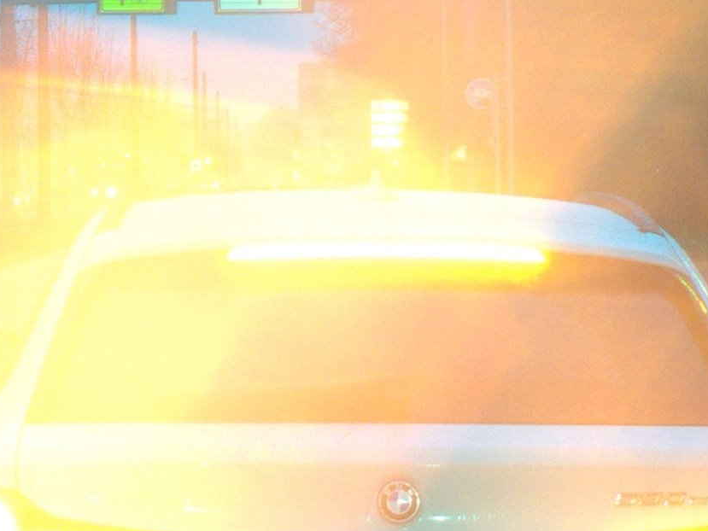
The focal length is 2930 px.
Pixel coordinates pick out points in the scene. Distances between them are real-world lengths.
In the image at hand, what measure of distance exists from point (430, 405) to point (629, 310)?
0.37 metres

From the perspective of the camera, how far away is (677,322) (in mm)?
4894

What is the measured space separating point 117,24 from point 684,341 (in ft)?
212

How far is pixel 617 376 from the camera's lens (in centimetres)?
490

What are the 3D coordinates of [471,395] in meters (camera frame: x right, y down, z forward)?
(0.20, 0.22, 4.87)

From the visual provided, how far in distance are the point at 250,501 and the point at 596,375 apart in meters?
0.61

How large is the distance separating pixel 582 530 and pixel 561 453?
13 cm

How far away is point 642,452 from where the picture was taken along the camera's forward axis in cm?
492

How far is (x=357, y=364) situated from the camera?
193 inches

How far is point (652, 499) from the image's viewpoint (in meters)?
4.88

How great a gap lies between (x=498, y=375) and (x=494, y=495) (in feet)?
0.67

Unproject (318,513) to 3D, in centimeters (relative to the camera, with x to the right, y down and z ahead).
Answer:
(-6, 41, 484)

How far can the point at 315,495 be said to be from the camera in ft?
16.0

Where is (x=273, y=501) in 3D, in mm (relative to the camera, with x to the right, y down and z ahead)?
(-133, 389, 4853)

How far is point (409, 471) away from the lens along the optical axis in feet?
16.0

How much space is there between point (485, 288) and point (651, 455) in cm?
39

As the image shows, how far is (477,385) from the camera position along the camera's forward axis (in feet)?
16.1

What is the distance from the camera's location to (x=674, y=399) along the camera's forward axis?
16.0 feet
